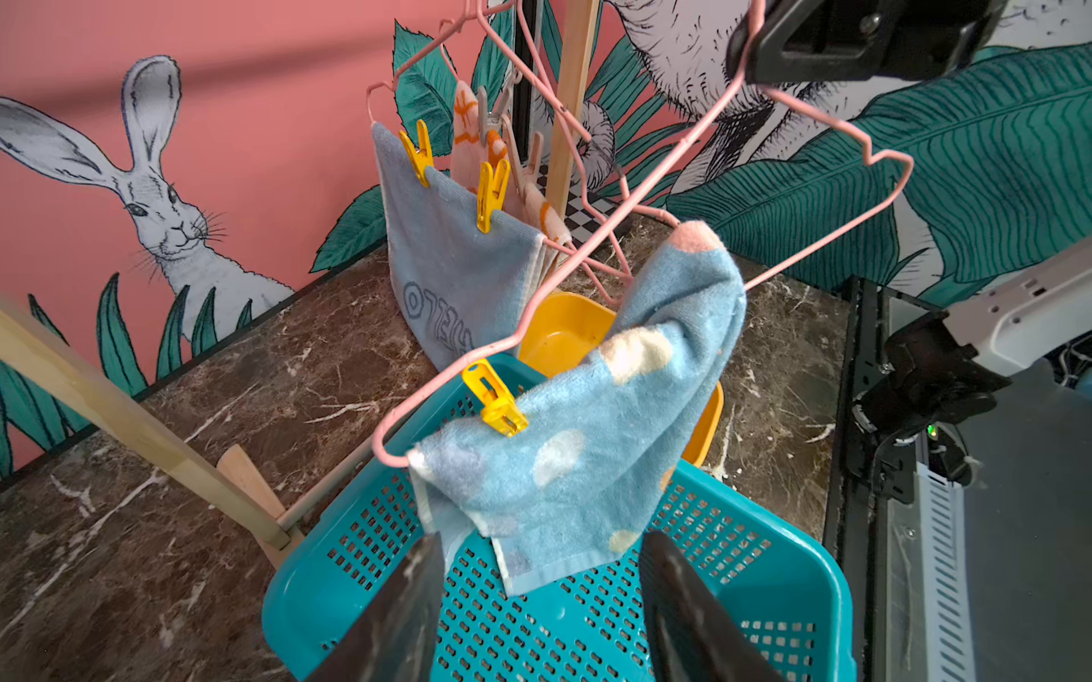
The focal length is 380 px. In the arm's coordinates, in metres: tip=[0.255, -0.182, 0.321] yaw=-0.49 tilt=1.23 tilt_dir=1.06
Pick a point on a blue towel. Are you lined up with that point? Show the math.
Blue towel: at (559, 491)
Going straight down, the gripper lands at: (517, 665)
Gap right in the image ≈ 0.024 m
Gap up in the image ≈ 0.076 m
Image right, in the arm's axes = (cos(yaw), sin(yaw)) = (cos(-0.49), sin(-0.49)) = (0.882, -0.471)
Image up, in the arm's axes = (-sin(yaw), cos(yaw)) = (0.471, 0.882)
Move = gap right × image right + gap up × image up = 0.024 × (0.882, -0.471) + 0.076 × (0.471, 0.882) = (0.057, 0.056) m
New position = tip + move = (0.255, -0.182) + (0.057, 0.056) = (0.312, -0.126) m
Distance to move = √(0.057² + 0.056²) = 0.080 m
Lined up (within 0.02 m)? 0.080 ≥ 0.02, so no
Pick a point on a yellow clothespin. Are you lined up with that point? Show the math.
Yellow clothespin: at (502, 408)
Going straight down, the gripper lands at: (517, 665)
Gap right in the image ≈ -0.014 m
Gap up in the image ≈ 0.081 m
Image right, in the arm's axes = (cos(yaw), sin(yaw)) = (cos(-0.49), sin(-0.49)) = (0.882, -0.471)
Image up, in the arm's axes = (-sin(yaw), cos(yaw)) = (0.471, 0.882)
Move = gap right × image right + gap up × image up = -0.014 × (0.882, -0.471) + 0.081 × (0.471, 0.882) = (0.026, 0.078) m
New position = tip + move = (0.255, -0.182) + (0.026, 0.078) = (0.281, -0.104) m
Distance to move = √(0.026² + 0.078²) = 0.082 m
Lined up (within 0.02 m)? 0.082 ≥ 0.02, so no
